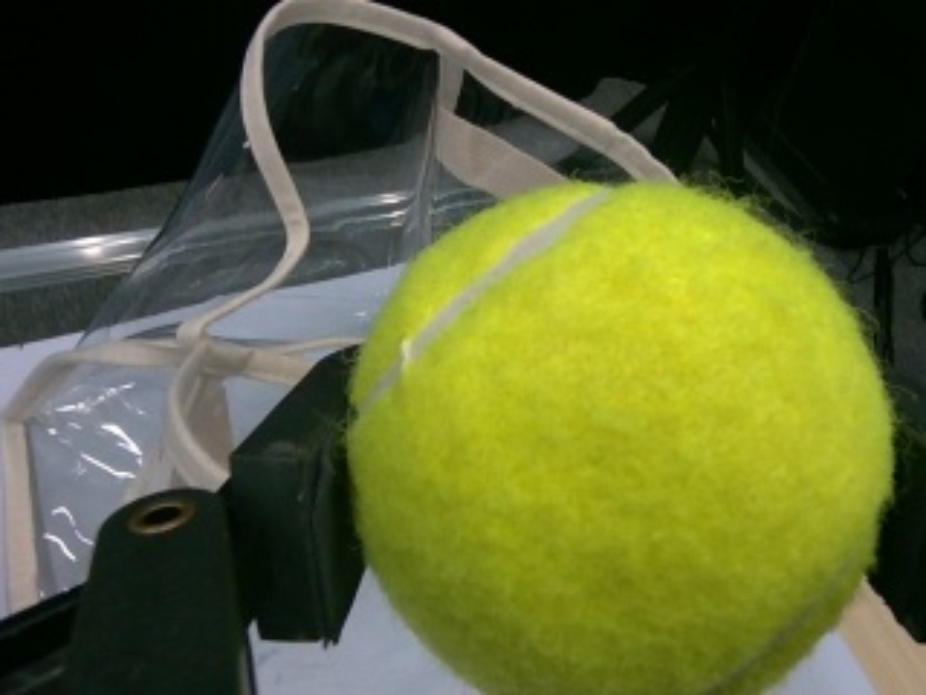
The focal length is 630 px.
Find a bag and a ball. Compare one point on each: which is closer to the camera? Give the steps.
Bag: at (290, 204), depth ≈ 24.2 cm
Ball: at (620, 447), depth ≈ 6.0 cm
Comparison: 6.0 < 24.2
Closer to the camera: ball
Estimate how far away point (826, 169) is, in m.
1.491
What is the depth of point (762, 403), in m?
0.061
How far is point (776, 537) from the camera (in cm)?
6.1
